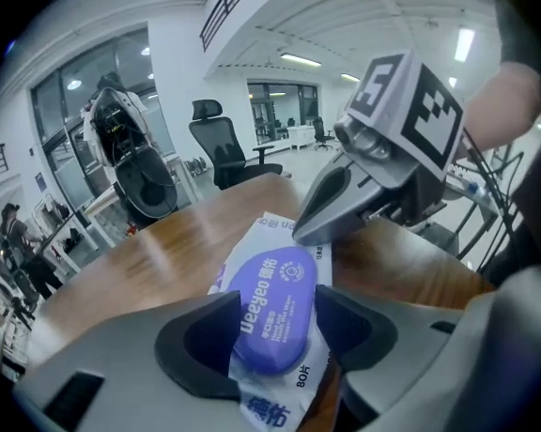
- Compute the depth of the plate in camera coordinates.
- no plate in view
- Can the camera see the purple oval plastic lid right now? Yes or no?
- yes
